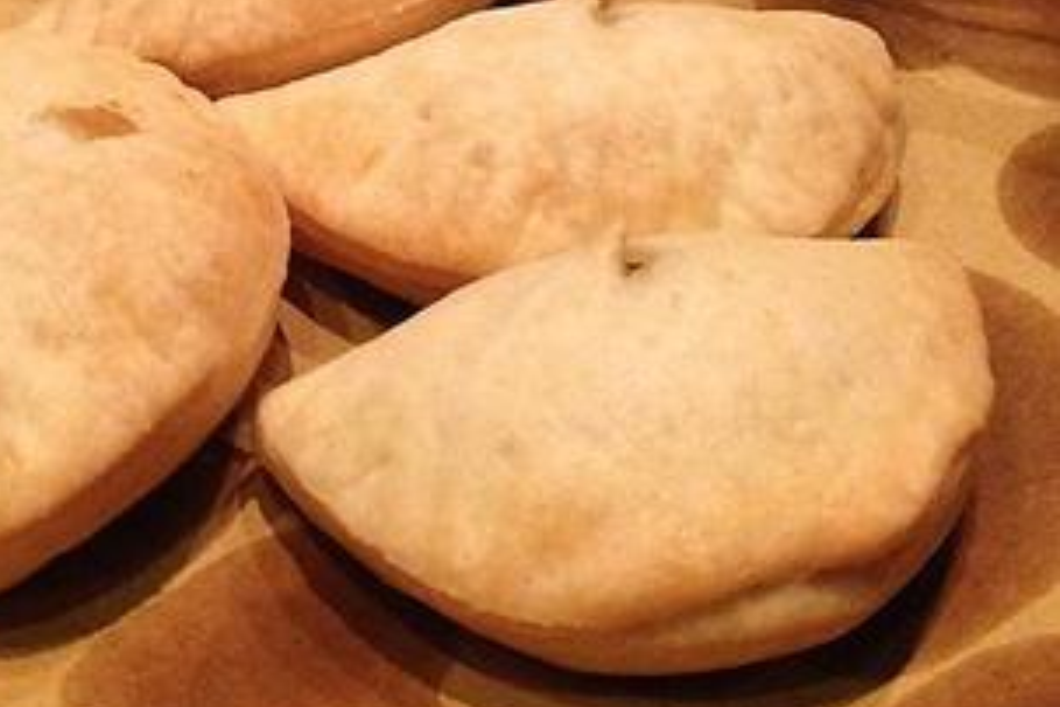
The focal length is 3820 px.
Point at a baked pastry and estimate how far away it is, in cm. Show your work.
Position in the image: (655, 446)
Endpoints: (285, 481), (991, 397)
Size in the image = sqrt((991 - 285)^2 + (481 - 397)^2) = 711 px
Real size: about 8.7 cm
Distance = focal length * real size / size in the image = 3820 * 8.7 / 711 = 46.7 cm
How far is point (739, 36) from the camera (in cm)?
51.4
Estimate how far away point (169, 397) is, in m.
0.47
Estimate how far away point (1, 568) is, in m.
0.47
